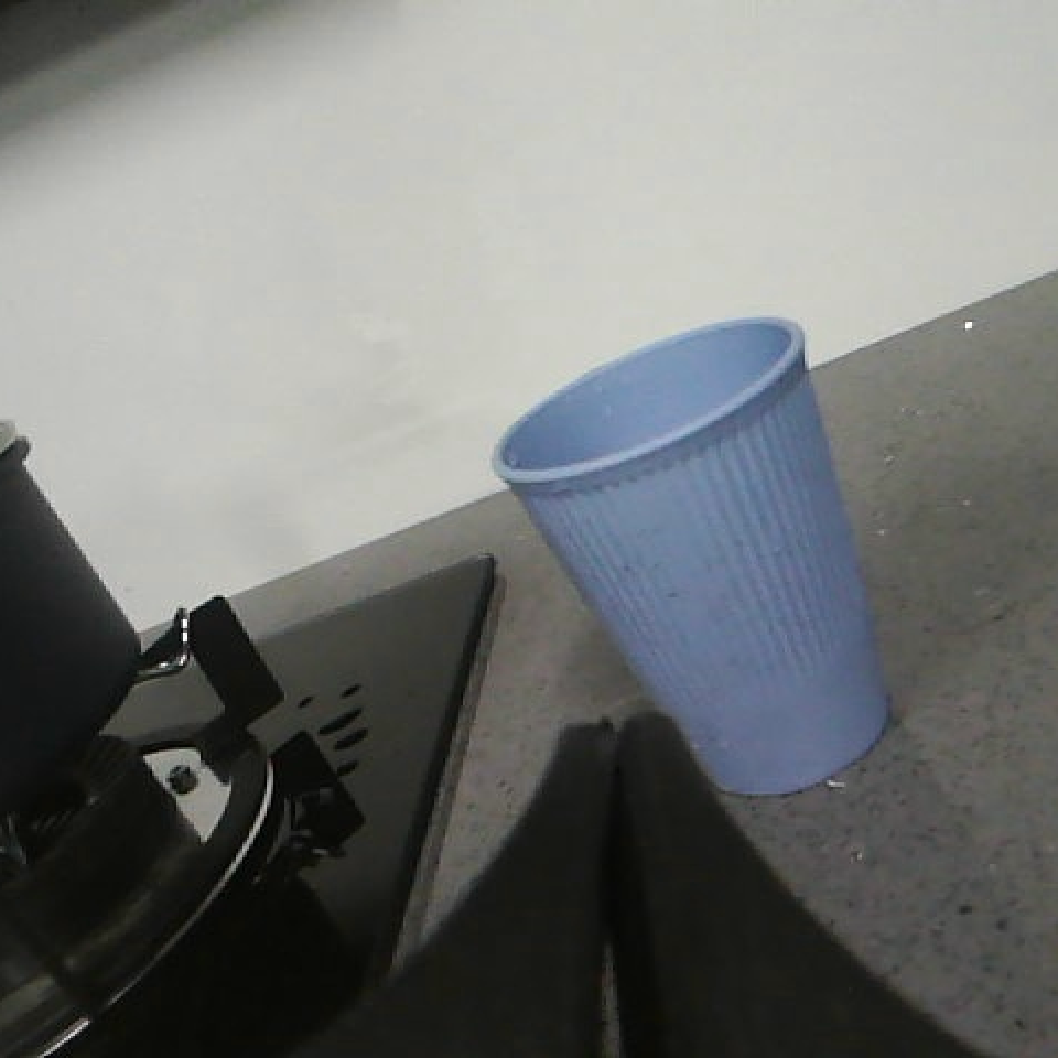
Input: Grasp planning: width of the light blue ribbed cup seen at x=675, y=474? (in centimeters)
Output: roughly 6.6 cm
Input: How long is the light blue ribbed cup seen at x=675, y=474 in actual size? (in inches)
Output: roughly 4.8 in
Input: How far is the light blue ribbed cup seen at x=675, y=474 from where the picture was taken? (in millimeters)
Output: roughly 228 mm
